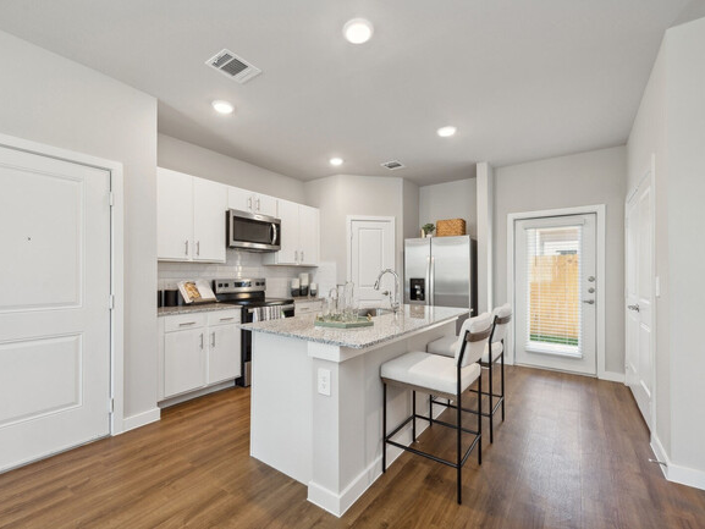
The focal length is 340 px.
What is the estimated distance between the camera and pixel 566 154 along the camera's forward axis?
169 inches

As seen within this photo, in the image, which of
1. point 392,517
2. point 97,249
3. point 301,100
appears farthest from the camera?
point 301,100

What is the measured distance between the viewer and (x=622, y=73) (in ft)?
8.50

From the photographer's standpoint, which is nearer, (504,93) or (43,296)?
(43,296)

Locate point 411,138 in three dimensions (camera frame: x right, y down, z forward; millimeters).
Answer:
(632, -1365, 3748)

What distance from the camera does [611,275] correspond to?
13.3ft

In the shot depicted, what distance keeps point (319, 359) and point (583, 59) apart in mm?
2658

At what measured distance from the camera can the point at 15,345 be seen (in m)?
2.08

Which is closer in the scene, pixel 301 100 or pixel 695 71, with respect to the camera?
pixel 695 71

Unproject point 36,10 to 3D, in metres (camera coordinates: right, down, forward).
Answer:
(-1.79, -1.44, 1.89)

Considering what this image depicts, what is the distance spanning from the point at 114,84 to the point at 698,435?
446 cm

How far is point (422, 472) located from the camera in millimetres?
2114

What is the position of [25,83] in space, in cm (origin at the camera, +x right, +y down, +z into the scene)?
(-210, -116, 214)

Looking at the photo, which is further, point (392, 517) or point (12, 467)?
point (12, 467)

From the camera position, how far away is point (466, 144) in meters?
3.94

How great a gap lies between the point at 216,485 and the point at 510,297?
3.97 m

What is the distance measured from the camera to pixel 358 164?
15.0 feet

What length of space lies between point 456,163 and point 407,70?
2.31 metres

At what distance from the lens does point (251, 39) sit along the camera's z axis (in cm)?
214

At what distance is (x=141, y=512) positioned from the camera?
5.56ft

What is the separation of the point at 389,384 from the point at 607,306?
11.2 feet

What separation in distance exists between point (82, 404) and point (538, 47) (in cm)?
390

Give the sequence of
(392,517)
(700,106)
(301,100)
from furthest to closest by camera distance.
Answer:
1. (301,100)
2. (700,106)
3. (392,517)
